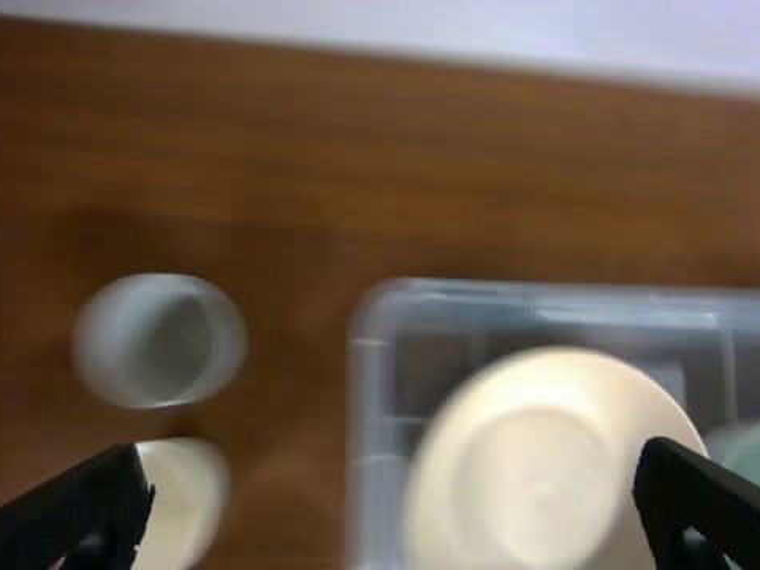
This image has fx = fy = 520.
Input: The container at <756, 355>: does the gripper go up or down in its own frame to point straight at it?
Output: It's down.
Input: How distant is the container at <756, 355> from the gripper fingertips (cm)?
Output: About 43.5 cm from the container at <756, 355>.
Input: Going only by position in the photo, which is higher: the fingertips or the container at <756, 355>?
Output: The container at <756, 355> is higher in the photo.
